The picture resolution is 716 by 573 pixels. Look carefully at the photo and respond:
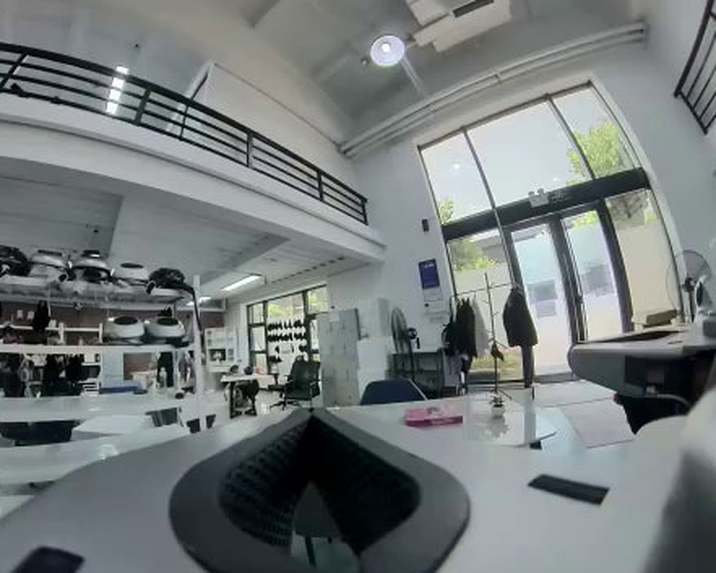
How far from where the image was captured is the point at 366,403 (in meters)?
1.467

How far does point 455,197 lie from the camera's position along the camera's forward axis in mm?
4179

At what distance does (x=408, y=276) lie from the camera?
4.318 metres

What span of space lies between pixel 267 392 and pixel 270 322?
5.841 ft

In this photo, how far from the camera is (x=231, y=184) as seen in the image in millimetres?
2010

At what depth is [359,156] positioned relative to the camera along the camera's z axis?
5036mm

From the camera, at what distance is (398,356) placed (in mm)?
4010

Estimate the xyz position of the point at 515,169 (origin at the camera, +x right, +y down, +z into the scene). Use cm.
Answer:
(269.6, -191.3, 369.9)

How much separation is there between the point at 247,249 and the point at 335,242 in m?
1.443

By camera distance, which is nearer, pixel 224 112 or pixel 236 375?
pixel 224 112

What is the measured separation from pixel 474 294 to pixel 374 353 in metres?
1.864

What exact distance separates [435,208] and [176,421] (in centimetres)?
480.7

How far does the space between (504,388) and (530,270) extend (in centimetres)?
184.0

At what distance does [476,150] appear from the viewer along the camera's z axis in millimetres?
4038

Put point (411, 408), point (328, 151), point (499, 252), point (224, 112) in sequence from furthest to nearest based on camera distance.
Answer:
point (328, 151), point (499, 252), point (224, 112), point (411, 408)

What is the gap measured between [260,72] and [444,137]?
11.387 ft

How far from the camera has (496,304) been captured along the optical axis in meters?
3.707

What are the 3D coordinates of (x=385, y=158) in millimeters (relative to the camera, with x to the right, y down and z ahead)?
(629, -2597, 4739)

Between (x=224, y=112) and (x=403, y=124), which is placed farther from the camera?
(x=403, y=124)

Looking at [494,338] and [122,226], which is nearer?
[122,226]

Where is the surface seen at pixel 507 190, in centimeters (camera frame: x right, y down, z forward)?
(250.8, -154.9, 375.8)

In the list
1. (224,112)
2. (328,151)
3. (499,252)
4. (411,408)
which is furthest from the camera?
(328,151)

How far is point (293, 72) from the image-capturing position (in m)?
3.584
